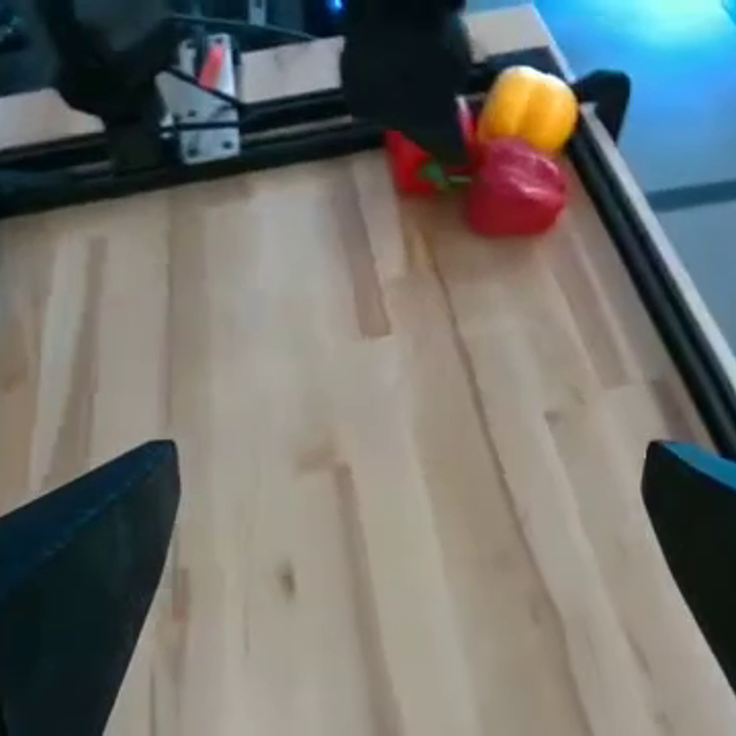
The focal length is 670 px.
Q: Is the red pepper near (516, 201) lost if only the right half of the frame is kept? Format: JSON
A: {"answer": "no"}
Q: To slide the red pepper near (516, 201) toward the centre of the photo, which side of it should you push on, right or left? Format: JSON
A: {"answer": "right"}
